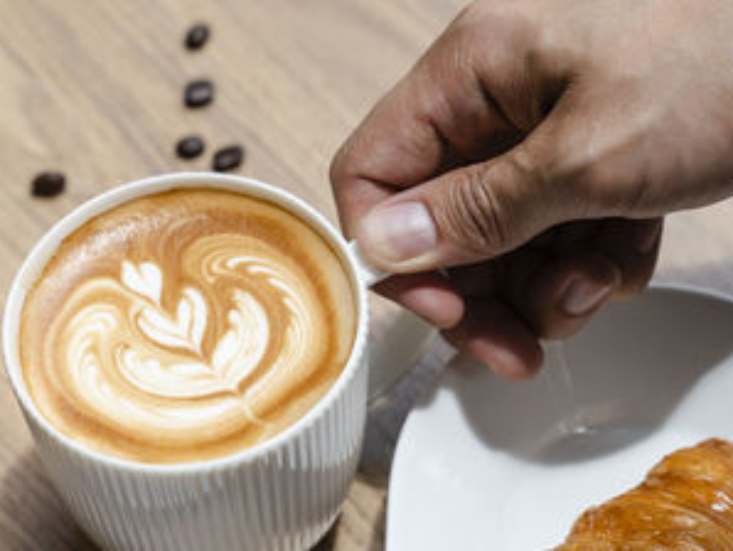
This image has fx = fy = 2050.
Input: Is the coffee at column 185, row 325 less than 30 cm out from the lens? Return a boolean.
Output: false
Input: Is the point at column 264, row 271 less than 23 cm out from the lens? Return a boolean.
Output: false
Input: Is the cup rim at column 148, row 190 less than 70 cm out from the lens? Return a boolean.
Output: true
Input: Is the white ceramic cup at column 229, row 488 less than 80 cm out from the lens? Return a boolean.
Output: true
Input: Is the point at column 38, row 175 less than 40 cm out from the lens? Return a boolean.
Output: false
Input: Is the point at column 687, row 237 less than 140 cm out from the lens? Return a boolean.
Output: true
